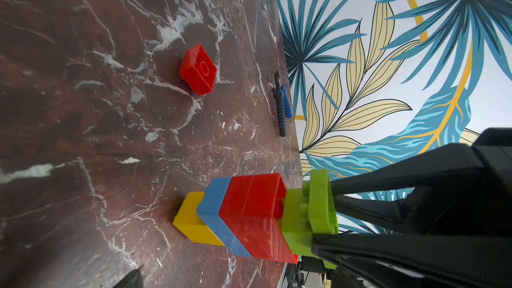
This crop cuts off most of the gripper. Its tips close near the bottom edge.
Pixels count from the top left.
Pointing the TCP at the red block at [198, 69] means moving it in the image up.
For the fingers to line up with the yellow brick, the hand should shift forty-two millimetres left.
The arm's lateral step to align the jaws with the red block at [198, 69] is thirty-nine millimetres left.
In the gripper's forward direction, the gap from the tips to the red block at [198, 69] measures one hundred fifty-two millimetres.
Counting only the direction the gripper points, the yellow brick is ahead of the jaw tips by sixty-two millimetres.
